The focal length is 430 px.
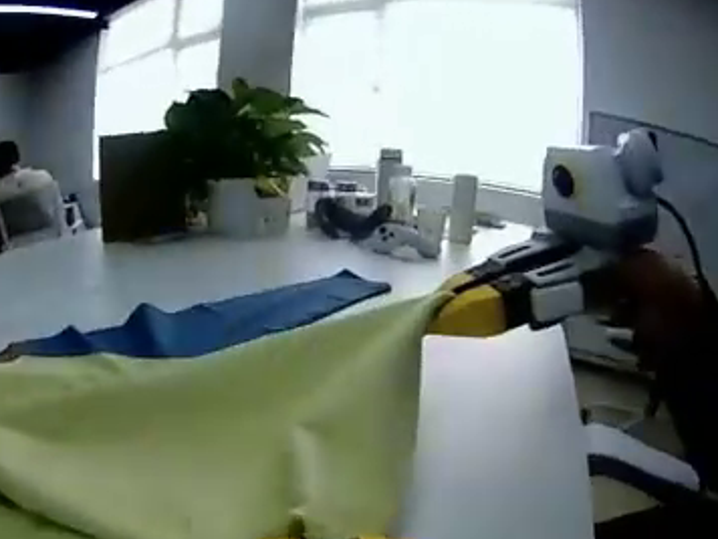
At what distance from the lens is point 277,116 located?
88.3 cm

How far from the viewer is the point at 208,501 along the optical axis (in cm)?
15.0

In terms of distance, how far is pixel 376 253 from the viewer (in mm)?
803

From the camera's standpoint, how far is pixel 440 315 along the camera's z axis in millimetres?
247

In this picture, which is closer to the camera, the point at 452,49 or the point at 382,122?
the point at 452,49

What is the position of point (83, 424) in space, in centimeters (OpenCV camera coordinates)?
(-15.1, 7.8, 18.4)

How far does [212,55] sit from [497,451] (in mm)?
3408

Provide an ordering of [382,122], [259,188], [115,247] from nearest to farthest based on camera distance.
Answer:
[115,247]
[259,188]
[382,122]

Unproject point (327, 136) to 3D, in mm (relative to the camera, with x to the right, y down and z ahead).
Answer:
(-189, -861, 2632)

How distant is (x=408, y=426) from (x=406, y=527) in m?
0.049

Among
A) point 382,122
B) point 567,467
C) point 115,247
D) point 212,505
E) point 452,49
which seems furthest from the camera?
point 382,122

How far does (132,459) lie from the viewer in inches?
6.68

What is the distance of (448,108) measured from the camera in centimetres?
230.4

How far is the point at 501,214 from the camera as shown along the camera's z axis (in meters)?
2.216

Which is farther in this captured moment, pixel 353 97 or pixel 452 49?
pixel 353 97

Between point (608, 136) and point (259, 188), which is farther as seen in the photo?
point (608, 136)

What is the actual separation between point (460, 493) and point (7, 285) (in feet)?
2.346

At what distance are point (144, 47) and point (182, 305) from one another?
382.3 centimetres

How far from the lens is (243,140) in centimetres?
85.6

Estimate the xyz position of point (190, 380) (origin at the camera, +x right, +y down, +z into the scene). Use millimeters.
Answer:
(-93, 59, 215)

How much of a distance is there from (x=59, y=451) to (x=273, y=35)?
2979 millimetres

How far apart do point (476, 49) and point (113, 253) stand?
2.206 meters

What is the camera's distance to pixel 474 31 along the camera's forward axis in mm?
2124
